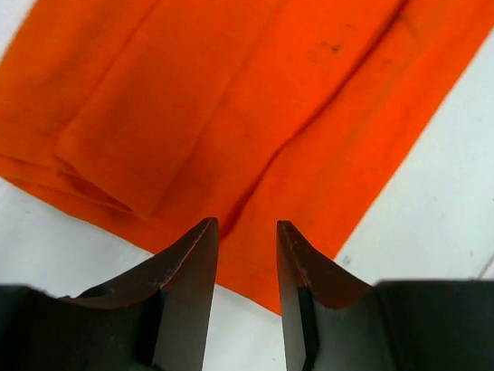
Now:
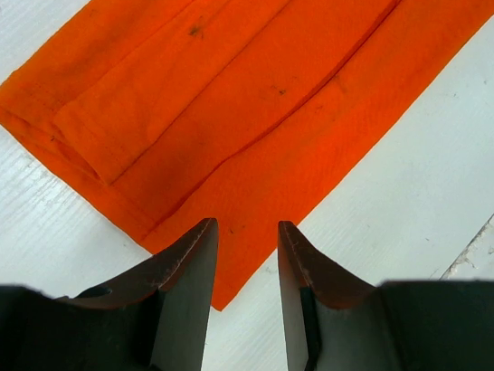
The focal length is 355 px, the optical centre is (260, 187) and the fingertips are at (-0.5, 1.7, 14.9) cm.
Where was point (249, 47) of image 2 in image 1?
out of view
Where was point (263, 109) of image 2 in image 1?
[315, 76]
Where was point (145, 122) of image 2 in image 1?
[176, 124]
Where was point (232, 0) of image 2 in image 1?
out of view
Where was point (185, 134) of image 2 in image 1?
[227, 128]
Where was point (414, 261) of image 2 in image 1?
[481, 225]
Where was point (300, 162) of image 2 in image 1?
[367, 134]
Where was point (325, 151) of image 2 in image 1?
[394, 116]
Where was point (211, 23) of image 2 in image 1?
out of view
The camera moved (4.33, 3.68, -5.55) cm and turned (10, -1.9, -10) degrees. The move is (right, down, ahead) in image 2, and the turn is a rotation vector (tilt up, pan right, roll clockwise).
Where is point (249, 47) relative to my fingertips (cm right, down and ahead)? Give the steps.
In image 1: out of view, so can't triangulate
Depth by eye: about 24.7 cm
Right of the camera = (x - centre x) * depth / focal length = (249 - 260) * 24.7 / 355 = -0.8 cm
Down from the camera = (y - centre y) * depth / focal length = (47 - 187) * 24.7 / 355 = -9.7 cm
From the fingertips = (right, down, depth) - fingertips = (-0.8, -9.7, 24.7) - (-0.5, 1.7, 14.9) = (-0.3, -11.4, 9.8) cm
Between the fingers? no
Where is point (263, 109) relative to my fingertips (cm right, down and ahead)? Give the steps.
In image 1: (315, 76)
Lens distortion: small
With the camera's turn undone = (315, 76) rotated by (-10, 1.9, 10) degrees = (338, 152)
Parallax in x = 338 - 263 = 75 px
Pixels from centre = 338 - 260 = 78 px
Depth = (focal length * move right - pixels from centre * move ahead) / parallax = (355 * 4.33 - 78 * (-5.55)) / 75 = (1537.15 - (-432.9)) / 75 = 1970.05 / 75 = 26.3 cm
Right of the camera = (x - centre x) * depth / focal length = (263 - 260) * 26.3 / 355 = 0.2 cm
Down from the camera = (y - centre y) * depth / focal length = (109 - 187) * 26.3 / 355 = -5.8 cm
From the fingertips = (right, down, depth) - fingertips = (0.2, -5.8, 26.3) - (-0.5, 1.7, 14.9) = (0.7, -7.5, 11.4) cm
Between the fingers? no
